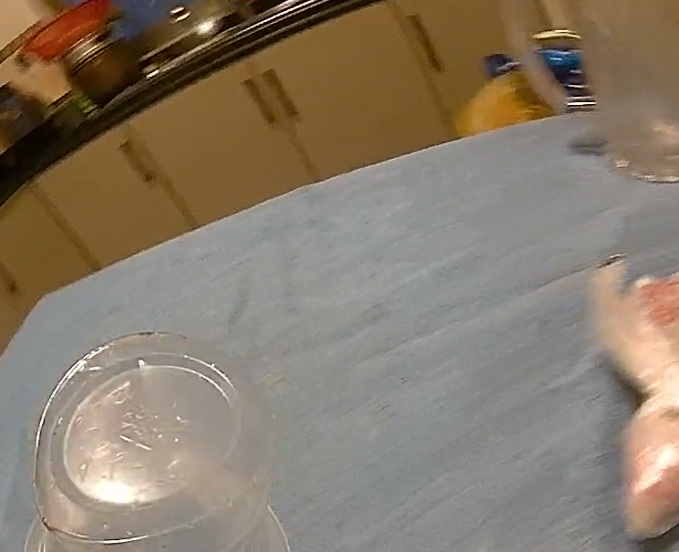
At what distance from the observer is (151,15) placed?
5.797ft

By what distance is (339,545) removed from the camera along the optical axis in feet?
0.645

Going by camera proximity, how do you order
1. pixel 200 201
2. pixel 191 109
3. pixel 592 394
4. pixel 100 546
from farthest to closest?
pixel 200 201 > pixel 191 109 > pixel 592 394 > pixel 100 546

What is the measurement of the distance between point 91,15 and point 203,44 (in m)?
0.366

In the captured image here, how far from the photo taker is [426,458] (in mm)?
219

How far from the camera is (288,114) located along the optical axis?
1357 millimetres

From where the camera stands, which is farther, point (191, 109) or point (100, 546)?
point (191, 109)

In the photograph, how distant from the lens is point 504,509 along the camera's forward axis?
0.188m

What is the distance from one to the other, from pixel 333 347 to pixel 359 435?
0.068m

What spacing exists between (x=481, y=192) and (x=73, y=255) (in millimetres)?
1434

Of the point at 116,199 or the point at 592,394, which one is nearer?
the point at 592,394

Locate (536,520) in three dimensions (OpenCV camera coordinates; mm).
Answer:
(75, 80, 179)

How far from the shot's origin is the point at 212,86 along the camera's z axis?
131.8 centimetres

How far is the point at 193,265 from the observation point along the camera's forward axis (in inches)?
17.94

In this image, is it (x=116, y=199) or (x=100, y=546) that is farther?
(x=116, y=199)

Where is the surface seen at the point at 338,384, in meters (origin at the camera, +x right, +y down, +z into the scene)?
(0.000, 0.053, 0.274)

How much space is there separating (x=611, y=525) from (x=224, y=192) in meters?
1.402

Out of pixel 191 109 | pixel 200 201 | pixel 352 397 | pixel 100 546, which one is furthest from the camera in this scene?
pixel 200 201

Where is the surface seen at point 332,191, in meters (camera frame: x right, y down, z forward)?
(-0.003, -0.071, 0.466)

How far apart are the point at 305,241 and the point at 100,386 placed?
300mm

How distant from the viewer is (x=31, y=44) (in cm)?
154.4

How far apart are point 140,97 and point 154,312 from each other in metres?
1.102

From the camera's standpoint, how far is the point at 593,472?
0.187 meters
